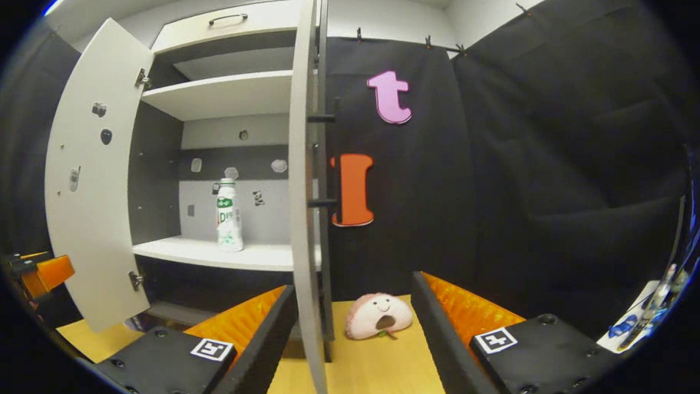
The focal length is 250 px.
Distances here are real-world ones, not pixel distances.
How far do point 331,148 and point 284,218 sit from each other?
0.344 metres

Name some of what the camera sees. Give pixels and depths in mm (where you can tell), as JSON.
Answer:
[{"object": "bottle", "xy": [227, 216], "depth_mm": 572}, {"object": "wooden table", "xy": [367, 387]}, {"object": "round pink plush toy", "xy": [378, 316], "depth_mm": 726}]

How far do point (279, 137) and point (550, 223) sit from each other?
3.345 feet

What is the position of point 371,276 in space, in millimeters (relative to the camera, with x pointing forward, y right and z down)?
(972, 88, 373)

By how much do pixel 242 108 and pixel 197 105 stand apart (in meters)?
0.140

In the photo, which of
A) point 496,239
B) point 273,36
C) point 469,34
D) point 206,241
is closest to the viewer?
point 273,36

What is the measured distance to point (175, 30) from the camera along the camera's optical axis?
41.1cm

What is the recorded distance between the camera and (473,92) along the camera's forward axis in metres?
0.923

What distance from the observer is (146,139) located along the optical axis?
19.59 inches

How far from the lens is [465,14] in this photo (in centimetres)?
119.5

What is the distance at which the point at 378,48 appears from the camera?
91.8 centimetres

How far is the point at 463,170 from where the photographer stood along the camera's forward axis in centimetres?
96.6

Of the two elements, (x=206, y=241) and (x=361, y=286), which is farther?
(x=361, y=286)

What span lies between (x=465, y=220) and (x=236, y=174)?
36.20 inches

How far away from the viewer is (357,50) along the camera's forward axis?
35.62 inches

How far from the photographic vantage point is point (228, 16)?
41.6 centimetres

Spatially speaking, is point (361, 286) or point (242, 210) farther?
point (361, 286)

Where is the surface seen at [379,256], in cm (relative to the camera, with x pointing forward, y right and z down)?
(96.3, 11.9, 27.5)
